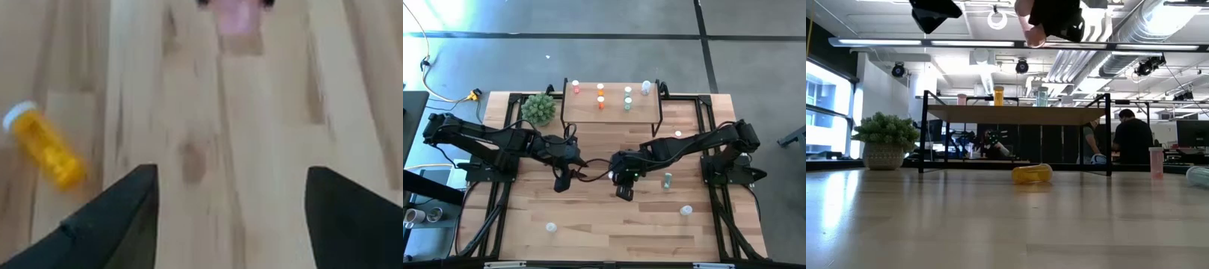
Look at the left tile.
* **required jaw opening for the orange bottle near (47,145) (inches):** 1
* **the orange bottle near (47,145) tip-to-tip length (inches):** 3
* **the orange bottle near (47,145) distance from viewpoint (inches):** 13
